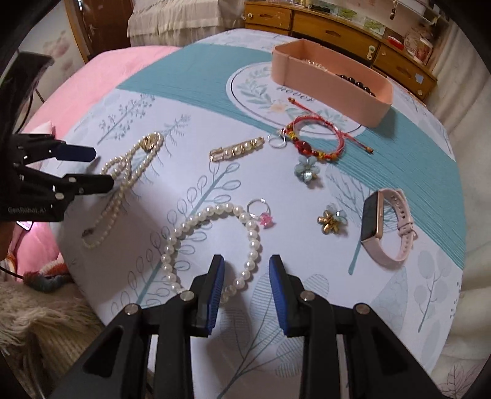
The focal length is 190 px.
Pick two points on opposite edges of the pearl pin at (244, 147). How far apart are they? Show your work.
True size ≈ 5.5 cm
Edge pixels: (209, 158), (265, 142)
Apparent size = sqrt((265 - 209)^2 + (158 - 142)^2) = 58 px
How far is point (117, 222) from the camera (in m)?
0.14
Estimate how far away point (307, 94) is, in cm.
20.8
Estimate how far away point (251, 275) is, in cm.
12.7
